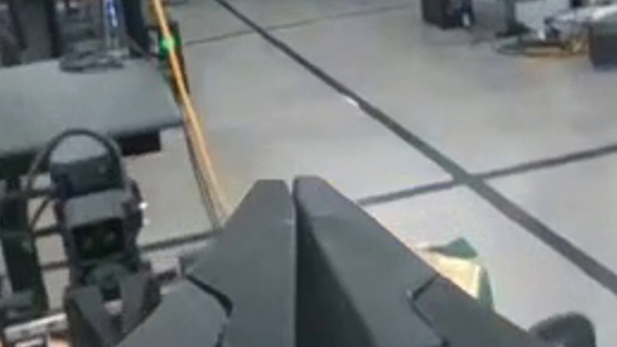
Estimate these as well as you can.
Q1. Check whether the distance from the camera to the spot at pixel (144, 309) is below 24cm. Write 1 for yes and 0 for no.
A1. 0

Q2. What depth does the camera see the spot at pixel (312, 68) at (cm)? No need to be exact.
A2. 509

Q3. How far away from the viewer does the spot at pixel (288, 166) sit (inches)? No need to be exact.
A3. 143

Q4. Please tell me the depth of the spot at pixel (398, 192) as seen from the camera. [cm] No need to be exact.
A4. 326

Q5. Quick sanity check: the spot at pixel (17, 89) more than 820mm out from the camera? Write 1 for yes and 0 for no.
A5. 1

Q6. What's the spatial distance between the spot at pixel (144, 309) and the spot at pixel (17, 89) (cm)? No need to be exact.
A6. 105

